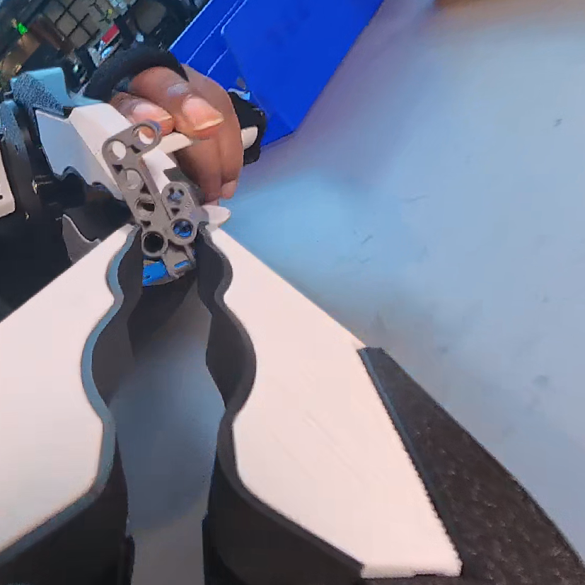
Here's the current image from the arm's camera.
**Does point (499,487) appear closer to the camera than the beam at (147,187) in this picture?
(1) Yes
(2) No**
1

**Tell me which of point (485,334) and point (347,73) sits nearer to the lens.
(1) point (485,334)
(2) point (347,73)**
1

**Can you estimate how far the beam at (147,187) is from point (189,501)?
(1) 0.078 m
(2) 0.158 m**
2

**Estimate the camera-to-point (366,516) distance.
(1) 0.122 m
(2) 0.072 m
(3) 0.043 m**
2

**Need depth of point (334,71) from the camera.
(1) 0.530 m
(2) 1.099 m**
1

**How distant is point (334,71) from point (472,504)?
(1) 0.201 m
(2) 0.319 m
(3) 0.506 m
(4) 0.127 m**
3

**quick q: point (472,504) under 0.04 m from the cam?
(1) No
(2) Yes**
1

